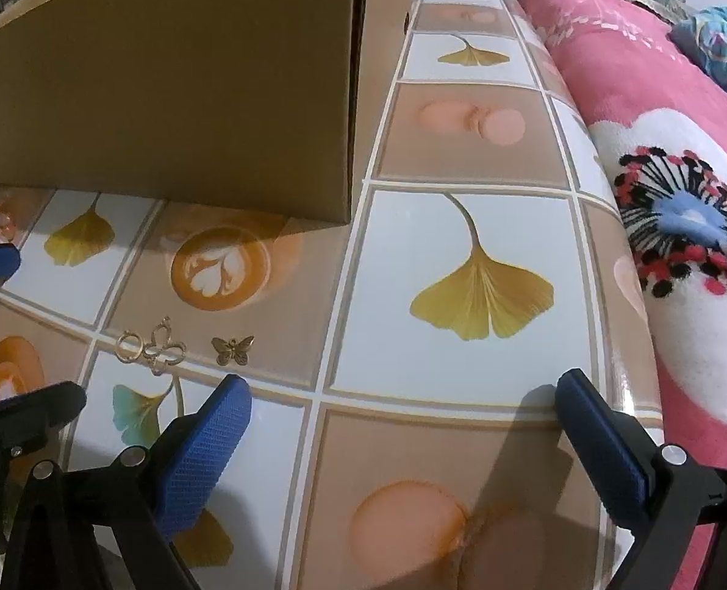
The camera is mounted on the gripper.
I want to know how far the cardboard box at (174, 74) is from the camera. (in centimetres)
9.4 centimetres.
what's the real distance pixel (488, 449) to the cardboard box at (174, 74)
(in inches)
5.9 inches.
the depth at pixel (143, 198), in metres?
0.159 metres.
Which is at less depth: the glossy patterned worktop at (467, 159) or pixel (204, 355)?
Pixel (204, 355).
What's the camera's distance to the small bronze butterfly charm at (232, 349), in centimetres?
12.5 centimetres.
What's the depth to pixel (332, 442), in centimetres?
10.8 centimetres.
